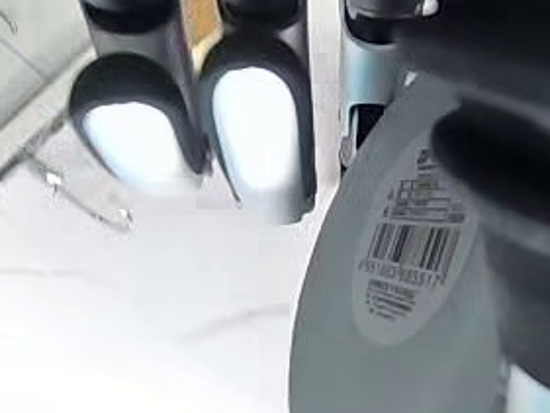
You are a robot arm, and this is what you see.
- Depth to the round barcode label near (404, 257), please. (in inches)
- 4.6 inches.
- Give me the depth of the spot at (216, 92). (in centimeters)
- 11.4 centimeters.
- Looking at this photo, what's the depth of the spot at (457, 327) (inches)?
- 3.7 inches.
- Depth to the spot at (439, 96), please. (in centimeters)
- 12.7 centimeters.
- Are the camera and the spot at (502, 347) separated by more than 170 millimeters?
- No.
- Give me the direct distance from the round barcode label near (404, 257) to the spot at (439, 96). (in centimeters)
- 3.8 centimeters.
